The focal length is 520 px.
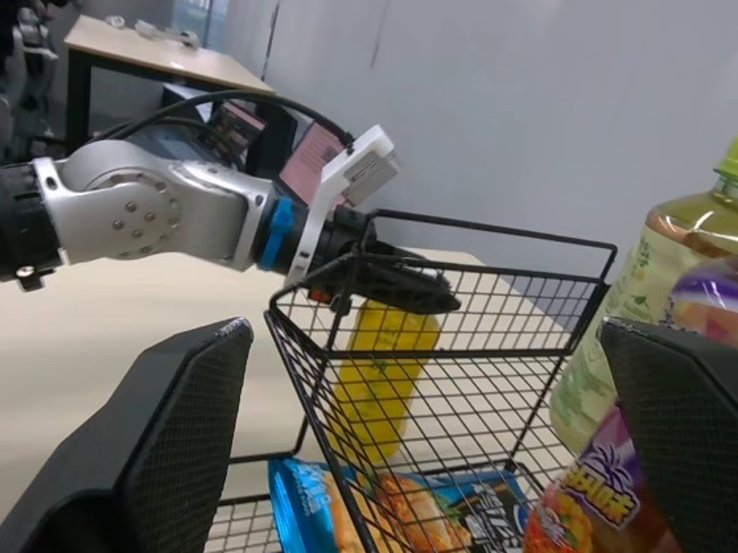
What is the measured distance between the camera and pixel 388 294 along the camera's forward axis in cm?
31.4

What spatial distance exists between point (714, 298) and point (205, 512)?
12.5cm

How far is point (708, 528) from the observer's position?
69 mm

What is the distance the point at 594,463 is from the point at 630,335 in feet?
0.227

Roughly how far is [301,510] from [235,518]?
8.5 cm

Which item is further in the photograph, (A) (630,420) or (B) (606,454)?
(B) (606,454)

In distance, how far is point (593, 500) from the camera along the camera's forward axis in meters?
0.141

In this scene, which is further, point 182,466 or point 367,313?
point 367,313

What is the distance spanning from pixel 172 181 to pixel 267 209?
0.185ft

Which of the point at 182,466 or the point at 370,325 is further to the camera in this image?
the point at 370,325

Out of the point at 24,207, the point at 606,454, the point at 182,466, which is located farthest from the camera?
the point at 24,207

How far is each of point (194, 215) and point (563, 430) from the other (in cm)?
23.3

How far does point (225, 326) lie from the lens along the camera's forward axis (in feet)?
0.296

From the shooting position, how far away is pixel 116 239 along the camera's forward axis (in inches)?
11.30

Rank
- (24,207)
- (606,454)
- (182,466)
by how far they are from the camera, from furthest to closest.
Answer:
(24,207) > (606,454) > (182,466)

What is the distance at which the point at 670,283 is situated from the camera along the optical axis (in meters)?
0.201

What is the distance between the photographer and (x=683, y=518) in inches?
2.94

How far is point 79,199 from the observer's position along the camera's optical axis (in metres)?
0.271

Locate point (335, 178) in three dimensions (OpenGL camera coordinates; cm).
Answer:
(-2.0, 5.9, -31.5)

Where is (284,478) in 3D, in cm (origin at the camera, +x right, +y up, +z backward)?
(-4.6, -11.1, -28.3)

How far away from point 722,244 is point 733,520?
0.520 feet

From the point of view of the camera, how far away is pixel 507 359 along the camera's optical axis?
1.022 ft

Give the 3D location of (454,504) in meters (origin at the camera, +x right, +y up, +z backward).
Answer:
(0.048, -0.129, -0.285)
